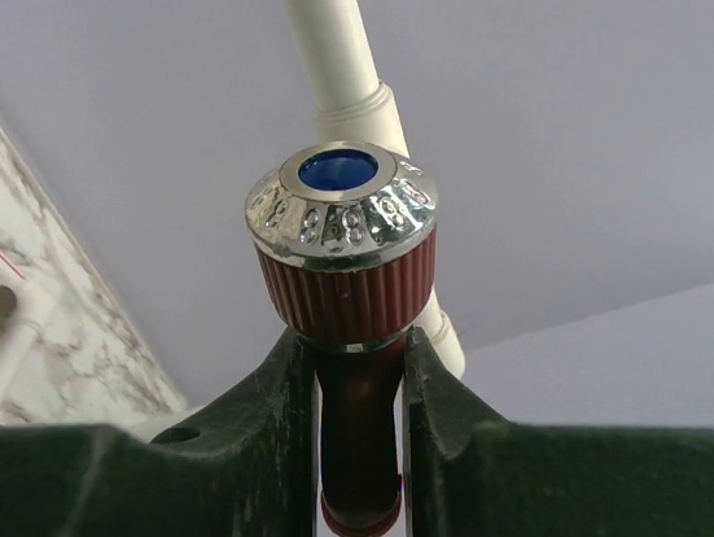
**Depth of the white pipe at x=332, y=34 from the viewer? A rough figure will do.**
17 cm or so.

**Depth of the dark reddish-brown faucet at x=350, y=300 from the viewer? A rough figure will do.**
10 cm or so.

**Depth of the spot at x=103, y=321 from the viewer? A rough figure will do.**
62 cm or so.

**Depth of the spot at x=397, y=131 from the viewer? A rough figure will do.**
19 cm or so.

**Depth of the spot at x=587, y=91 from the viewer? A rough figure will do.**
55 cm or so.

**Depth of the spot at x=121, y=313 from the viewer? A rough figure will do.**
66 cm or so.

